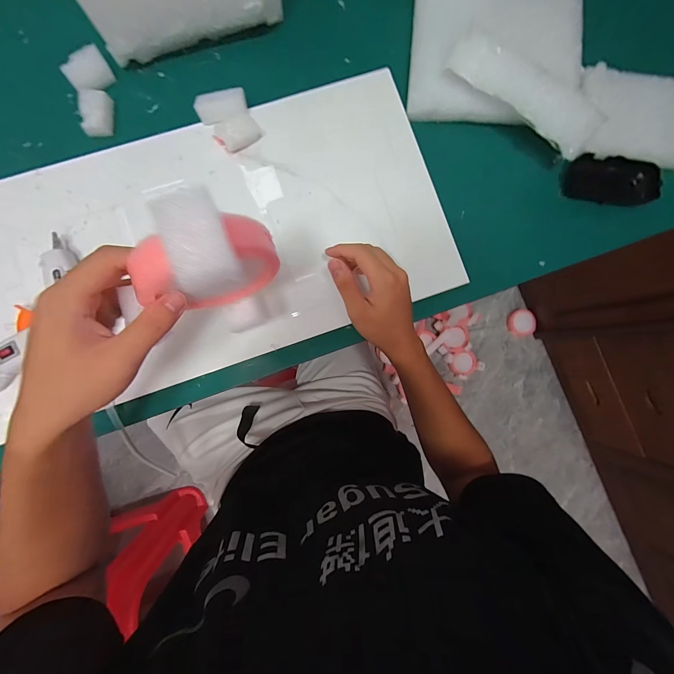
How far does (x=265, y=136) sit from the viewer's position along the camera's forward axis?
0.384 meters

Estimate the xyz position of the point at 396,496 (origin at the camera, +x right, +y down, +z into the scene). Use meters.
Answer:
(0.057, 0.153, 0.292)

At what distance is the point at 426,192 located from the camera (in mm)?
387

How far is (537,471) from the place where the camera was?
3.755 ft

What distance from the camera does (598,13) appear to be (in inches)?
24.74

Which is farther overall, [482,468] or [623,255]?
[623,255]

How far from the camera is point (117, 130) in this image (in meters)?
0.381

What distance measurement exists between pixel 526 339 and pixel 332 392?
1007mm

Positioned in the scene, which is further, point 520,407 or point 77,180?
point 520,407

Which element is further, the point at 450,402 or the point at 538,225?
the point at 538,225

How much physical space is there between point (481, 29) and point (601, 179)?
9.59 inches

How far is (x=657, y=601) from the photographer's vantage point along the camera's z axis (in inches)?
40.33

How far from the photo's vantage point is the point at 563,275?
1.067m

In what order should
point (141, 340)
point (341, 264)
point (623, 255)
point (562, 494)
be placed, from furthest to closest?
1. point (562, 494)
2. point (623, 255)
3. point (341, 264)
4. point (141, 340)

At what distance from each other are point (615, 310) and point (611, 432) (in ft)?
1.358

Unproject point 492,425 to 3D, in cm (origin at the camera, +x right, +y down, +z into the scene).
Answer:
(59.2, 33.8, 116.5)

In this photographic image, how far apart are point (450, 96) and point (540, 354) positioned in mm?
1111

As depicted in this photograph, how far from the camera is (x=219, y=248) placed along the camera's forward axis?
0.166 metres

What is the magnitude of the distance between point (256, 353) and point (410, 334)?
18.1 centimetres

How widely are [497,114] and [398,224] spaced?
0.587 ft

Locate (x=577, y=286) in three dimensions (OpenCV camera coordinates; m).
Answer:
(0.811, -0.170, 1.030)

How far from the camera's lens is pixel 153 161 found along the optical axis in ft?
1.198

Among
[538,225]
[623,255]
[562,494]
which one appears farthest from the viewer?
[562,494]
